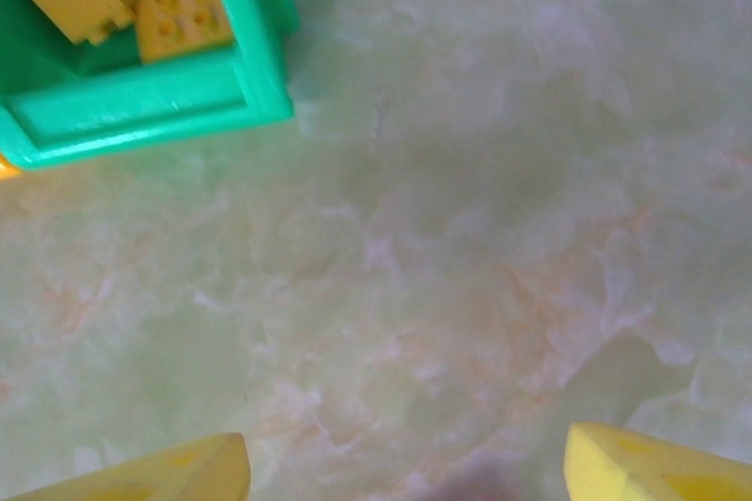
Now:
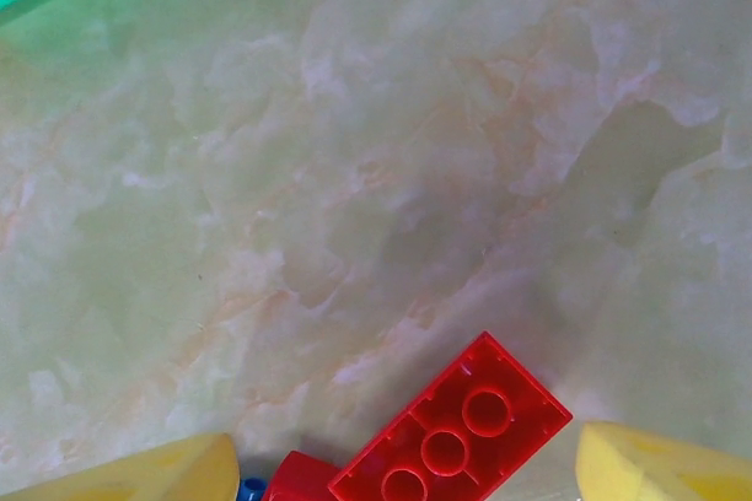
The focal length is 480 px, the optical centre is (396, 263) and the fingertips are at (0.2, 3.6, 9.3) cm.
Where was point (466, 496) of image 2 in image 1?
out of view
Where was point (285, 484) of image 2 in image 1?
out of view
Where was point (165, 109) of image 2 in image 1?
[241, 246]
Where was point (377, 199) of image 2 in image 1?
[409, 367]
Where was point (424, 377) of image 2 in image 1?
out of view
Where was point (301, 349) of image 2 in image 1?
[323, 478]
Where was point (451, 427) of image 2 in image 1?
out of view
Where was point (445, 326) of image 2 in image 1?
[447, 485]
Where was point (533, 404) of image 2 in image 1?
out of view
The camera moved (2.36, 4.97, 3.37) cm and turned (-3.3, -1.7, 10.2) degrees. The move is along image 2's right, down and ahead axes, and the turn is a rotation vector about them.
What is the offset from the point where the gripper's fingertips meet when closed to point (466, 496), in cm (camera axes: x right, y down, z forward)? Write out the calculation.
Same point in image 1: out of view, so can't triangulate
Depth ≈ 13.2 cm
Right of the camera = (x − centre x) × depth ÷ focal length = (466 − 396) × 13.2 ÷ 480 = 1.9 cm
Down from the camera = (y − centre y) × depth ÷ focal length = (496 − 263) × 13.2 ÷ 480 = 6.4 cm
From the fingertips = (right, down, depth) − fingertips = (1.9, 6.4, 13.2) − (0.2, 3.6, 9.3) = (1.7, 2.8, 3.9) cm
Is that point where the fingertips would close? no
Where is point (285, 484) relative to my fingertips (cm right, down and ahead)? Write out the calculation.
Same point in image 1: out of view, so can't triangulate
Depth ≈ 14.5 cm
Right of the camera = (x − centre x) × depth ÷ focal length = (285 − 396) × 14.5 ÷ 480 = -3.4 cm
Down from the camera = (y − centre y) × depth ÷ focal length = (484 − 263) × 14.5 ÷ 480 = 6.7 cm
From the fingertips = (right, down, depth) − fingertips = (-3.4, 6.7, 14.5) − (0.2, 3.6, 9.3) = (-3.6, 3.1, 5.2) cm
Is that point where the fingertips would close? no
